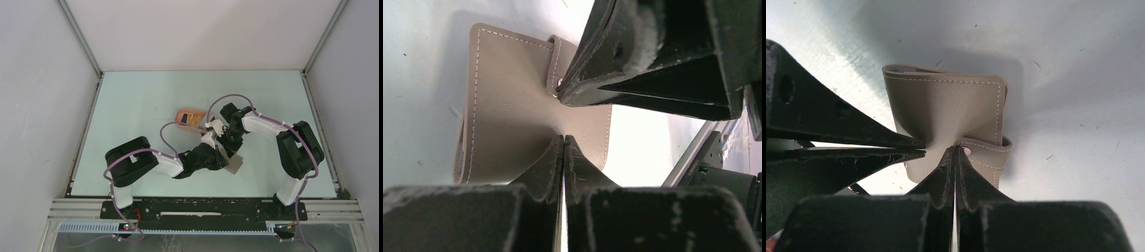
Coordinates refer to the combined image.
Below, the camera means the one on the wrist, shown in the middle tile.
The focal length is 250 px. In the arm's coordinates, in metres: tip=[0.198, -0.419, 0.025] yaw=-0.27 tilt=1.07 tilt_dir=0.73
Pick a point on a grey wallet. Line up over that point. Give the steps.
Grey wallet: at (509, 110)
Where the gripper would land: (543, 138)
Error right in the picture: about -0.034 m
Error up in the picture: about 0.020 m
Picture right, in the arm's axes = (cos(yaw), sin(yaw)) = (cos(-0.27), sin(-0.27)) = (0.964, -0.267)
Picture up, in the arm's axes = (-sin(yaw), cos(yaw)) = (0.267, 0.964)
Move = error right * picture right + error up * picture up = -0.034 * (0.964, -0.267) + 0.020 * (0.267, 0.964) = (-0.027, 0.028) m
Goal = tip + move = (0.198, -0.419) + (-0.027, 0.028) = (0.171, -0.391) m
Length of the move = sqrt((-0.027)^2 + 0.028^2) = 0.039 m
Lined up already (within 0.02 m)? 0.039 >= 0.02, so no
